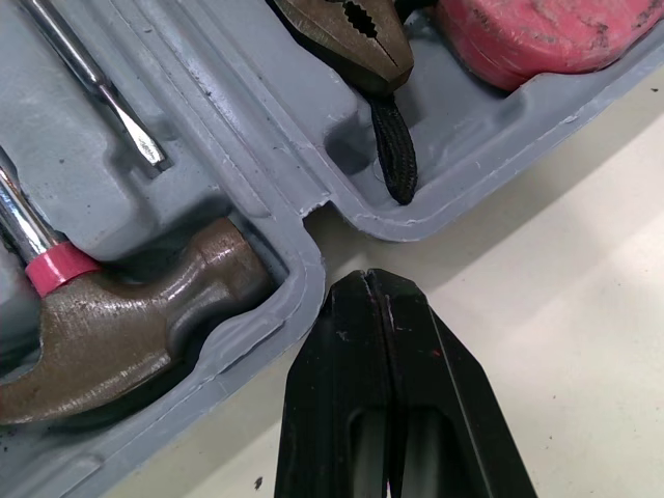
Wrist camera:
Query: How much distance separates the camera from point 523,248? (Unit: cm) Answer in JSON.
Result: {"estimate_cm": 10.1}
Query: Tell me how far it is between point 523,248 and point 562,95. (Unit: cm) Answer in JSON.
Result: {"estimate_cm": 3.6}
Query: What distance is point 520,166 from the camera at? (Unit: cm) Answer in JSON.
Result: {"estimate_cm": 8.8}
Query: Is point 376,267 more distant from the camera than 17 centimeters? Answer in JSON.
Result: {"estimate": false}
